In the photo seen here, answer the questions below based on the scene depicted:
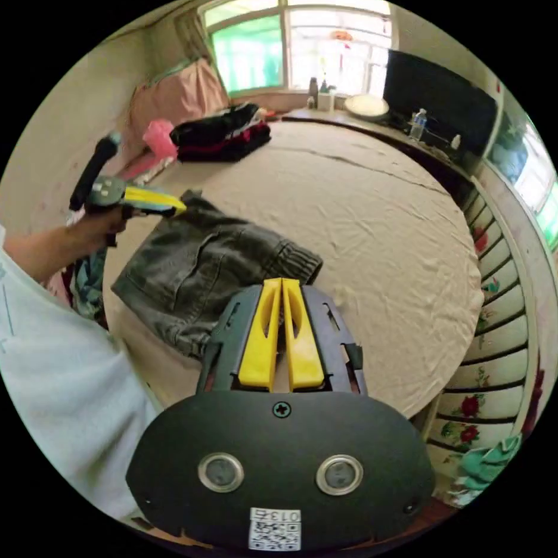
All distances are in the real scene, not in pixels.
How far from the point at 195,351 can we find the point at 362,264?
28.6cm

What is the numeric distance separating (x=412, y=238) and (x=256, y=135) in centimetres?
60.4

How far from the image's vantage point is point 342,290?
25.2cm

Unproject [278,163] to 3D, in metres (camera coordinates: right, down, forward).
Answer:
(-0.003, -0.355, 0.445)

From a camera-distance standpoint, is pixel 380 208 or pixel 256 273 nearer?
pixel 256 273

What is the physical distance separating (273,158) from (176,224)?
0.38 m

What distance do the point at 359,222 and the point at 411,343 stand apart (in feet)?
0.82

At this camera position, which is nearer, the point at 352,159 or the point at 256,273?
the point at 256,273

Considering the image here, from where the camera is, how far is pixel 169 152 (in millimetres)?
660

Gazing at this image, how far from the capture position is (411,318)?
0.717ft

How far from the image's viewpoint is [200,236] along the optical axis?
275 millimetres

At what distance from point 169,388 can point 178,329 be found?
4.61 inches

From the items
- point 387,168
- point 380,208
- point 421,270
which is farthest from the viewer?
point 387,168

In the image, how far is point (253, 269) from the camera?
0.21m

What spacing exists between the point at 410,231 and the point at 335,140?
0.54m

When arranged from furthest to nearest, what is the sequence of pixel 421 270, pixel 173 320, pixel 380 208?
pixel 380 208
pixel 421 270
pixel 173 320

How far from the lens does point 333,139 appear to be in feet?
1.80

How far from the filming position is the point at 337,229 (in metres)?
0.31

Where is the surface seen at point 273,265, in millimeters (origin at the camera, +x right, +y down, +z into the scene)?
(-6, -17, 206)

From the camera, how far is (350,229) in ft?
1.01

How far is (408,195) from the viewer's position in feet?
1.19

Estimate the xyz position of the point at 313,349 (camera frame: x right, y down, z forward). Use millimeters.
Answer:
(16, 32, 70)

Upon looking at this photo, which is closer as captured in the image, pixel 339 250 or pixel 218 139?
pixel 339 250
